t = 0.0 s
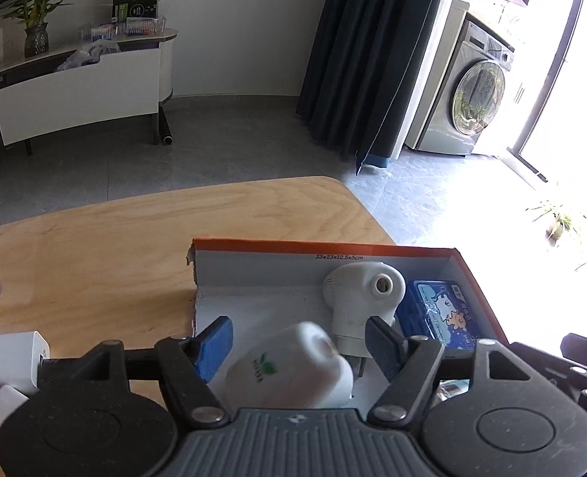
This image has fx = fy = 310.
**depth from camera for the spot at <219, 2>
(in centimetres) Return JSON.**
{"estimate_cm": 102.2}

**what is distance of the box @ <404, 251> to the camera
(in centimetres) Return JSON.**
{"estimate_cm": 23.5}

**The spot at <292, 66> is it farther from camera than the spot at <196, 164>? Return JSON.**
{"estimate": true}

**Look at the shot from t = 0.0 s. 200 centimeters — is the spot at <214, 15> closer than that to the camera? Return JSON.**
{"estimate": true}

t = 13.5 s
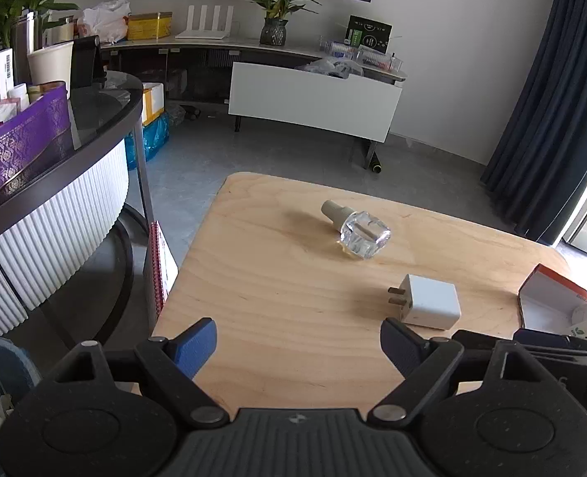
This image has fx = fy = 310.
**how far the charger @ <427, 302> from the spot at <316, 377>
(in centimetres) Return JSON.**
{"estimate_cm": 10.8}

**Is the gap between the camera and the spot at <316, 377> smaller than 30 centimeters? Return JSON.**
{"estimate": true}

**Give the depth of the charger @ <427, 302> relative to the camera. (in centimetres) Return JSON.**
{"estimate_cm": 23.1}

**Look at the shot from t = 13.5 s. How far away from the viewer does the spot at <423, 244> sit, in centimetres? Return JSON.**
{"estimate_cm": 33.1}

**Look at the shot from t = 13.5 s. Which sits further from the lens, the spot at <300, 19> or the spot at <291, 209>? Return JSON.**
{"estimate": "spot at <300, 19>"}

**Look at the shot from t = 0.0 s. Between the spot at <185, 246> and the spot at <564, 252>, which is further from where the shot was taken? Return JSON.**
{"estimate": "spot at <564, 252>"}

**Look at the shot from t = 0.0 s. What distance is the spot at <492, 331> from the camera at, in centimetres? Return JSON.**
{"estimate_cm": 19.7}

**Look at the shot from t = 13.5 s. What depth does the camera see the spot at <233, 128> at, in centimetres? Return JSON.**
{"estimate_cm": 135.6}

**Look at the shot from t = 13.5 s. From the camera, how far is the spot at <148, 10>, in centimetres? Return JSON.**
{"estimate_cm": 106.5}

